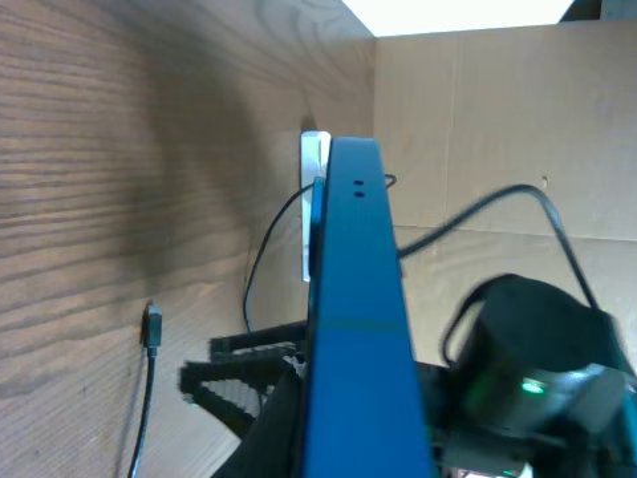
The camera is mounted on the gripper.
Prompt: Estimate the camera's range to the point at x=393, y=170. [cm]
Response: Around 95.7 cm.

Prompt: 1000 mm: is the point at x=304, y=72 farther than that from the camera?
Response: no

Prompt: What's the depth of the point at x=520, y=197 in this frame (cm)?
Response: Close to 86.7 cm.

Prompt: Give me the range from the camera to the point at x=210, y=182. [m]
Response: Its depth is about 0.376 m.

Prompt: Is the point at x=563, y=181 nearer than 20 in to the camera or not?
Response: no

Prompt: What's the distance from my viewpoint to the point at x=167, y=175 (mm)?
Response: Depth: 323 mm.

